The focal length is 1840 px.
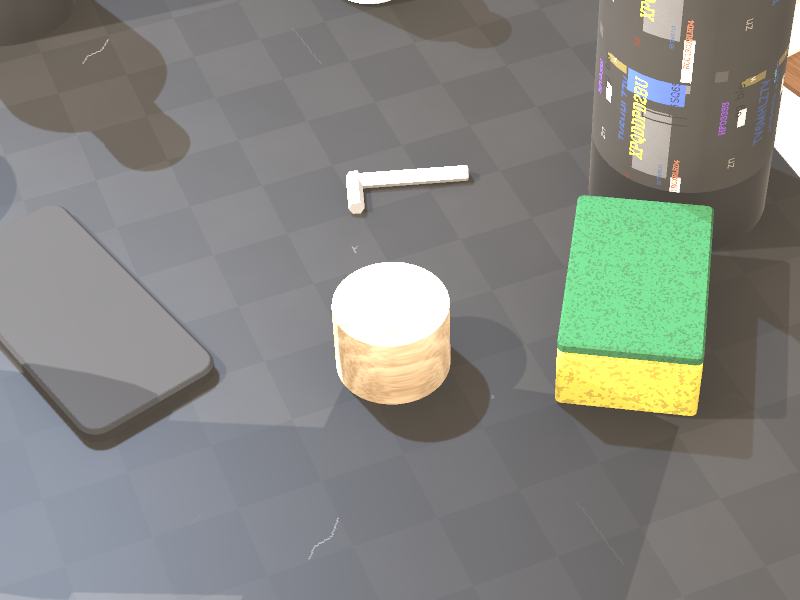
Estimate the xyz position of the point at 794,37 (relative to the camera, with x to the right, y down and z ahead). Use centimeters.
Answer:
(53.6, -35.6, 249.4)

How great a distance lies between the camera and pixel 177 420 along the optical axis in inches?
32.51

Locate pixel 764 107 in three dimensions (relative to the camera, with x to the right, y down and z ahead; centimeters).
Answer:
(16.7, -8.8, 84.1)

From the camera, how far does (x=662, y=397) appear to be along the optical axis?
0.81 m

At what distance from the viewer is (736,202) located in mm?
875

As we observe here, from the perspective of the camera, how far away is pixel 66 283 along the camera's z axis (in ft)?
2.88

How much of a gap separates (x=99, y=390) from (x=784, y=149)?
164.6cm

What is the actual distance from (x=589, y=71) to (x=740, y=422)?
0.834 ft

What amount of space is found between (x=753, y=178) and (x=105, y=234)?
0.32 metres

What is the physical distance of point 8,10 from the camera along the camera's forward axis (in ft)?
3.30

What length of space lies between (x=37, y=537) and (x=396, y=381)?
0.557 feet

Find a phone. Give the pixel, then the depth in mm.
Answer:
(90, 328), 856 mm

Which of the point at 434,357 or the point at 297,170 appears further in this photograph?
the point at 297,170

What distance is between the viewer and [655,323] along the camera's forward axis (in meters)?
0.80

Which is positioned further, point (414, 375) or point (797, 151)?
point (797, 151)

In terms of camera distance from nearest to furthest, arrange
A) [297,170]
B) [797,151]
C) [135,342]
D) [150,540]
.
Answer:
[150,540] → [135,342] → [297,170] → [797,151]

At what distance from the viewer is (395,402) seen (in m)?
0.83

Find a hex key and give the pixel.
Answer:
(398,179)

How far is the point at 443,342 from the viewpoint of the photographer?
32.28 inches
